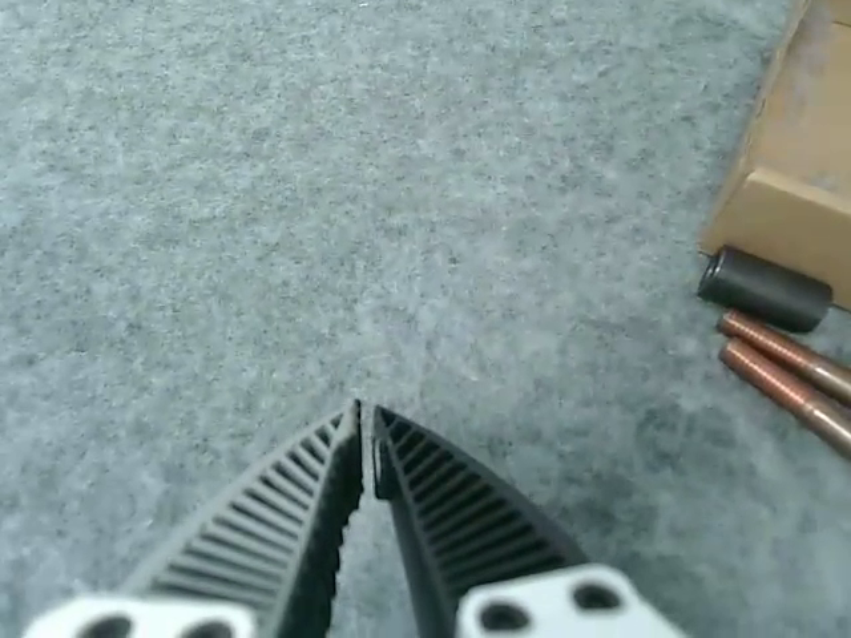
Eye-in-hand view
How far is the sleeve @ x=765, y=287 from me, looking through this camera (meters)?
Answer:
0.182 m
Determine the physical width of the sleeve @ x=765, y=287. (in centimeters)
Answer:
1.7 cm
